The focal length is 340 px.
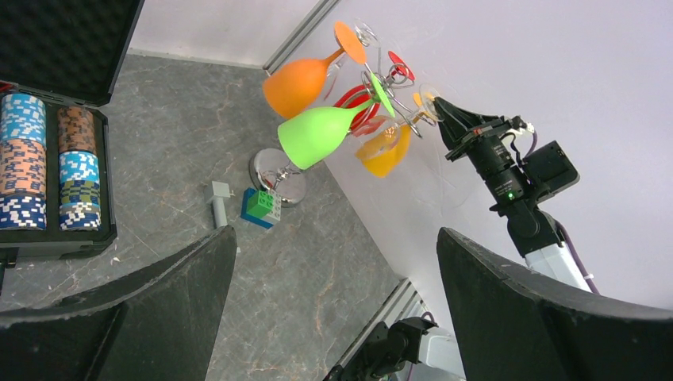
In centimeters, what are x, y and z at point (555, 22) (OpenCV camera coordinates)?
(42.4, -33.6, 67.5)

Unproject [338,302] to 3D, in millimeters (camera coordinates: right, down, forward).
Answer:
(-7, 232, 717)

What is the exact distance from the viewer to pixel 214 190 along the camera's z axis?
593 mm

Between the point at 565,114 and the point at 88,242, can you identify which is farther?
the point at 565,114

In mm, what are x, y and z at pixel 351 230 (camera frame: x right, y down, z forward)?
(24, 100, 882)

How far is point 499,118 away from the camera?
1.878 feet

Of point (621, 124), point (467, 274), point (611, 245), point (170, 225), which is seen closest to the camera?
point (467, 274)

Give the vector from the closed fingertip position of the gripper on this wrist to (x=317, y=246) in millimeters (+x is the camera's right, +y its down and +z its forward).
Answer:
(-51, 102, 609)

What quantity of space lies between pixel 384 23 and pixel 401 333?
71.0 centimetres

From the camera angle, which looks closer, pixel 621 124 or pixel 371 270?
pixel 621 124

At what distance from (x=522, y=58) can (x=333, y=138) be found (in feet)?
1.536

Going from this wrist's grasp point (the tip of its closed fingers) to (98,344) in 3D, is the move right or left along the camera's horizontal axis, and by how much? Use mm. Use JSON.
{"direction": "left", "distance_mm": 44}

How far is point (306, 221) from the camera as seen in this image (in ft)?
2.545

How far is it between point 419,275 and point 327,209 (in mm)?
321

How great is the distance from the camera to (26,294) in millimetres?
374

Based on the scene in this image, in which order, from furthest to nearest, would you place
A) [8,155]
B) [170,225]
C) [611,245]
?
1. [611,245]
2. [170,225]
3. [8,155]

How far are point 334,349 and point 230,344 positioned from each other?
8.51 inches

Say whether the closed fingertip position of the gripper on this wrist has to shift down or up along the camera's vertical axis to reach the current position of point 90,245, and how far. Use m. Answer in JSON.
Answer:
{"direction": "down", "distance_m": 0.045}

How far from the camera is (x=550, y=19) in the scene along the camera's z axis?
26.69 inches

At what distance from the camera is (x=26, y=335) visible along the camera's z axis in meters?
0.049

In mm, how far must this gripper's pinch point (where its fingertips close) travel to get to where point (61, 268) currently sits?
429

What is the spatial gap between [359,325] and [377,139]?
39.2cm

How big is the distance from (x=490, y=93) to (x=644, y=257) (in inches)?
17.97

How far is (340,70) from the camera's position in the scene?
925mm

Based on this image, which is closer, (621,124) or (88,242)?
(88,242)

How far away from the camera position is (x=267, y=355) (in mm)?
543

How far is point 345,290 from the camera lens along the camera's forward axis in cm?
75.2
